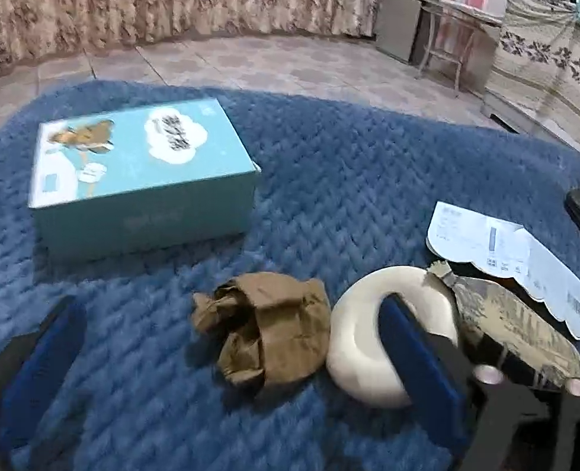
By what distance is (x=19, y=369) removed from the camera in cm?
6.2

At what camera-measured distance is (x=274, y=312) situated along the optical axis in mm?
131

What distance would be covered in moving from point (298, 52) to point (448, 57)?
1.07 metres

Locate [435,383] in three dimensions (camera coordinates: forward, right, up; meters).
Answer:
(0.080, 0.037, -0.036)

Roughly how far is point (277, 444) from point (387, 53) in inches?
114.99

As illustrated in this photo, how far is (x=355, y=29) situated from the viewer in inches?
100.82

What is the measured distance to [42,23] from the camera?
1408 mm

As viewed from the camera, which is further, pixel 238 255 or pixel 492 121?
pixel 492 121

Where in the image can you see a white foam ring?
(359, 342)

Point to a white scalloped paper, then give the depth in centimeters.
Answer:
(508, 259), 19.5 centimeters

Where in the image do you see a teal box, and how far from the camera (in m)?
(140, 176), 0.150 m

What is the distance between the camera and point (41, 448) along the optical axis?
9.9 cm

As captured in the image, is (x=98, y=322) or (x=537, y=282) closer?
(x=98, y=322)

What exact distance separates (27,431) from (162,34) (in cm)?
231.8

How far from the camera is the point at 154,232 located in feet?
0.55

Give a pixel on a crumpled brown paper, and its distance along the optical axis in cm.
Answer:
[265,333], 12.8 cm

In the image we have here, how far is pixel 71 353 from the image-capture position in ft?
0.30

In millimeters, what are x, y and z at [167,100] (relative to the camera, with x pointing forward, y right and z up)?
(283, -102, 114)

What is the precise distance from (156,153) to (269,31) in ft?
8.35

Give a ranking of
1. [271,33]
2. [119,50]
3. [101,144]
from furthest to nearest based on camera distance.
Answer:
[271,33] > [119,50] > [101,144]

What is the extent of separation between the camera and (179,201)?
0.16m

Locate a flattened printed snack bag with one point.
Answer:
(508,330)
